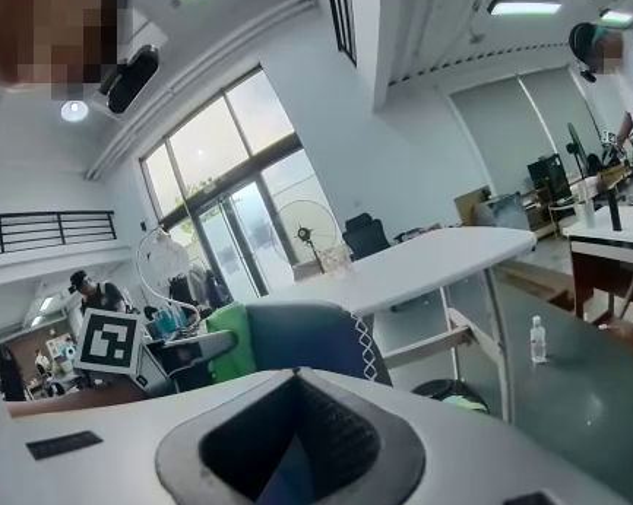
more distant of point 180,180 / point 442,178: point 180,180
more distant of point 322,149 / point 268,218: point 268,218
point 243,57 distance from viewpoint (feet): 10
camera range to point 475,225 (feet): 9
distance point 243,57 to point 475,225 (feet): 16
